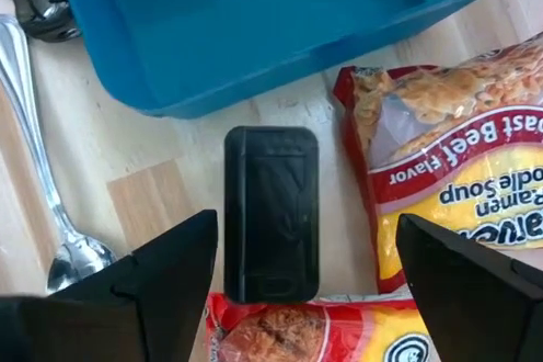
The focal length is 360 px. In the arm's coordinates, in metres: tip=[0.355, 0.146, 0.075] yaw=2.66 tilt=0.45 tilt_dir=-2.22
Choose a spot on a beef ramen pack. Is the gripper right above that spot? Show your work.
Beef ramen pack: pixel (495, 142)
Going straight down, the gripper lands at: (309, 226)
Gap right in the image ~ 0.092 m
Gap up in the image ~ 0.033 m
Image right, in the arm's axes = (cos(yaw), sin(yaw)) = (cos(2.66), sin(2.66)) = (-0.886, 0.463)
Image up, in the arm's axes = (-sin(yaw), cos(yaw)) = (-0.463, -0.886)
Move = gap right * image right + gap up * image up = 0.092 * (-0.886, 0.463) + 0.033 * (-0.463, -0.886) = (-0.097, 0.013) m
Goal = tip + move = (0.355, 0.146) + (-0.097, 0.013) = (0.258, 0.159) m
Length of the move = sqrt((-0.097)**2 + 0.013**2) = 0.098 m
Lined up (within 0.02 m)? 0.098 >= 0.02, so no
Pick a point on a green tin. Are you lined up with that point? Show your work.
Green tin: pixel (270, 213)
Going straight down, the gripper lands at: (309, 226)
Gap right in the image ~ -0.012 m
Gap up in the image ~ 0.004 m
Image right, in the arm's axes = (cos(yaw), sin(yaw)) = (cos(2.66), sin(2.66)) = (-0.886, 0.463)
Image up, in the arm's axes = (-sin(yaw), cos(yaw)) = (-0.463, -0.886)
Move = gap right * image right + gap up * image up = -0.012 * (-0.886, 0.463) + 0.004 * (-0.463, -0.886) = (0.009, -0.009) m
Goal = tip + move = (0.355, 0.146) + (0.009, -0.009) = (0.364, 0.137) m
Length of the move = sqrt(0.009**2 + (-0.009)**2) = 0.013 m
Lined up (within 0.02 m)? 0.013 < 0.02, so yes
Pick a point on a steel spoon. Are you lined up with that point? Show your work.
Steel spoon: pixel (39, 163)
Going straight down, the gripper lands at: (309, 226)
Gap right in the image ~ -0.127 m
Gap up in the image ~ 0.026 m
Image right, in the arm's axes = (cos(yaw), sin(yaw)) = (cos(2.66), sin(2.66)) = (-0.886, 0.463)
Image up, in the arm's axes = (-sin(yaw), cos(yaw)) = (-0.463, -0.886)
Move = gap right * image right + gap up * image up = -0.127 * (-0.886, 0.463) + 0.026 * (-0.463, -0.886) = (0.100, -0.082) m
Goal = tip + move = (0.355, 0.146) + (0.100, -0.082) = (0.455, 0.064) m
Length of the move = sqrt(0.100**2 + (-0.082)**2) = 0.129 m
Lined up (within 0.02 m)? 0.129 >= 0.02, so no
